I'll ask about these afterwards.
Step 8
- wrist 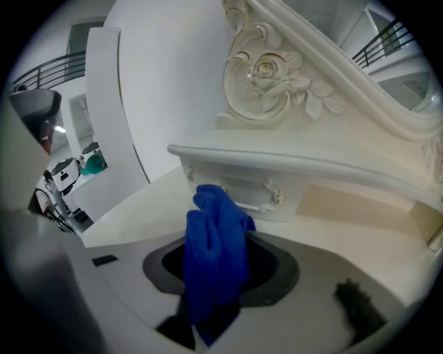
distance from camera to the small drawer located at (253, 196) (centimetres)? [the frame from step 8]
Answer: around 10.7 cm
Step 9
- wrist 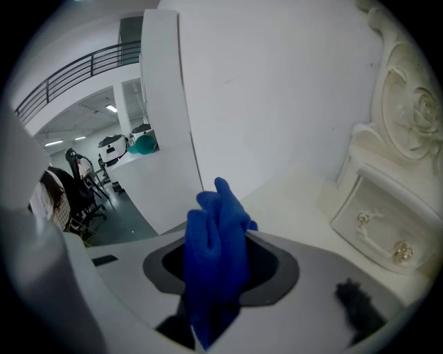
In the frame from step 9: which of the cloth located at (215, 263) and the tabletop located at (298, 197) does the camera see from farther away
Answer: the tabletop
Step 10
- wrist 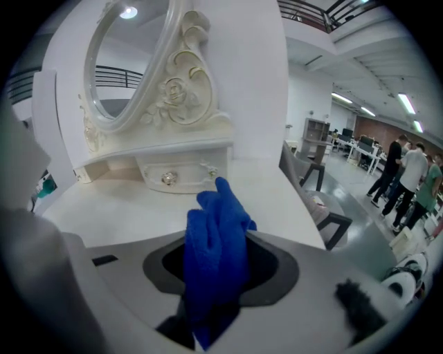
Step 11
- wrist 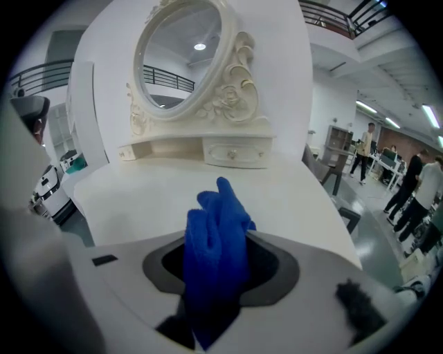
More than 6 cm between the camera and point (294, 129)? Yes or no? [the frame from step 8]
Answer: yes
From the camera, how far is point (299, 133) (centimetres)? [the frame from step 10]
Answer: around 249.1 cm
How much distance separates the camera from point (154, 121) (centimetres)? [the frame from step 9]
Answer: around 54.9 cm
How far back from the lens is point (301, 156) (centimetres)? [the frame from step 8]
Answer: around 6.5 cm
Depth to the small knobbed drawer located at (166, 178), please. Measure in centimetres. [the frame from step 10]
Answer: around 15.1 cm
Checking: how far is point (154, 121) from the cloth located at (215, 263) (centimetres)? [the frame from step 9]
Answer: around 77.8 cm
